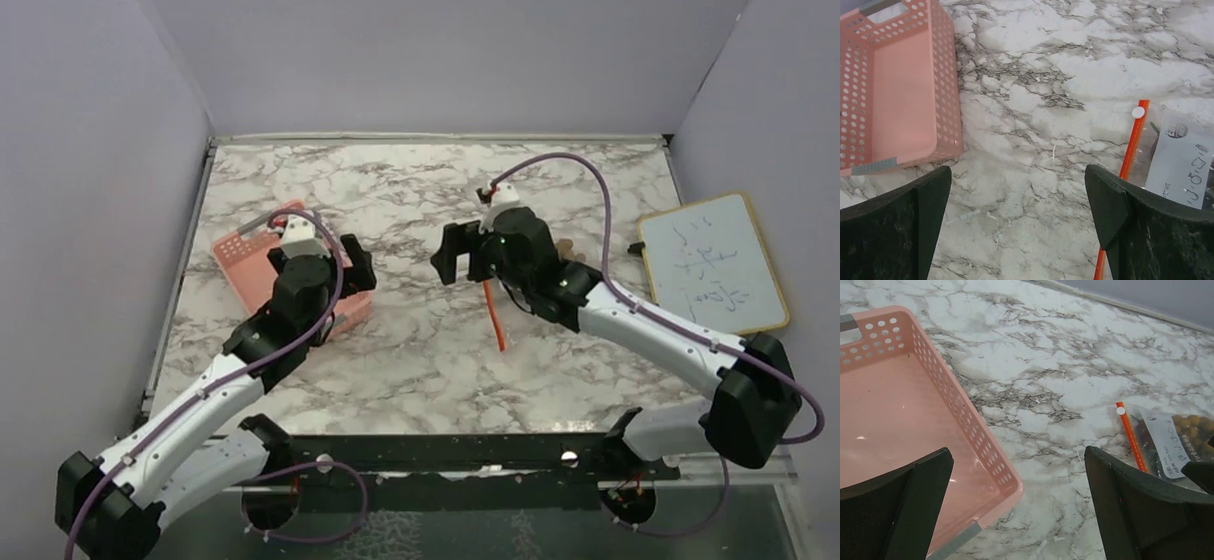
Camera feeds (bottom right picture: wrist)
From the TCP, which is closer: the zip-top bag at column 1167, row 443 or the fake food at column 1190, row 429? The zip-top bag.
